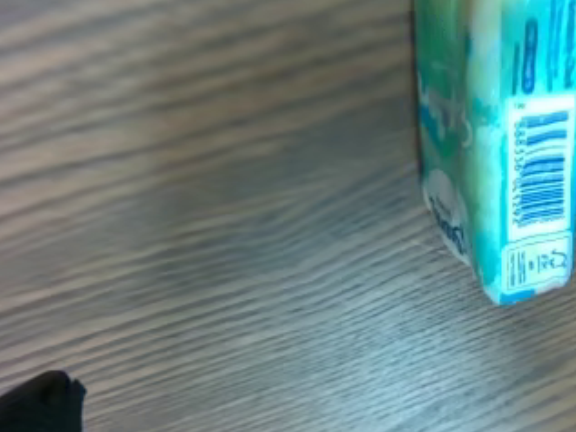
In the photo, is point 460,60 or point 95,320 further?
point 95,320

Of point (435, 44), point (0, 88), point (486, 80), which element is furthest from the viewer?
point (0, 88)

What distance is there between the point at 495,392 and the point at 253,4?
154 mm

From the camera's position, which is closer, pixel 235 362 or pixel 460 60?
pixel 460 60

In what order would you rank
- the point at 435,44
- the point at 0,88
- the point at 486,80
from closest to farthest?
the point at 486,80 → the point at 435,44 → the point at 0,88

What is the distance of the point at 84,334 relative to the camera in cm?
20.2

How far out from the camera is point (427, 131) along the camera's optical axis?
15.9 centimetres

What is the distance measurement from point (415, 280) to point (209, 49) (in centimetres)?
9.5

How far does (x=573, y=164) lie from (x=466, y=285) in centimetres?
7.8

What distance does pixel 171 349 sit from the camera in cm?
20.3

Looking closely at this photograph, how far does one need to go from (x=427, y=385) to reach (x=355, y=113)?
3.99 inches

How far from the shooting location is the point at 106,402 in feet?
0.694

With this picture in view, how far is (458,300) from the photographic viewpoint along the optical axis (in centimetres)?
19.2

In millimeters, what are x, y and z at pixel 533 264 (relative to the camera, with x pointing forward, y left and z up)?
(129, -57, -11)

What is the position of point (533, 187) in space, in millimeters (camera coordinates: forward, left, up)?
(123, -54, 6)

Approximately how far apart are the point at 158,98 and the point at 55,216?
4.8cm

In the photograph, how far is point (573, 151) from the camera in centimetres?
11.9

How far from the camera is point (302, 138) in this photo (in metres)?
0.174

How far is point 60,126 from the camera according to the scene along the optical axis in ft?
0.577

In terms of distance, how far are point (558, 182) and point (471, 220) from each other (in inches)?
0.85

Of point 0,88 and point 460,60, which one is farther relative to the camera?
point 0,88

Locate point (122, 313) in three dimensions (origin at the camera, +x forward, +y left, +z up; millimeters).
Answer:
(198, 50, -30)

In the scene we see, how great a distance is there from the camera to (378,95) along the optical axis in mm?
168
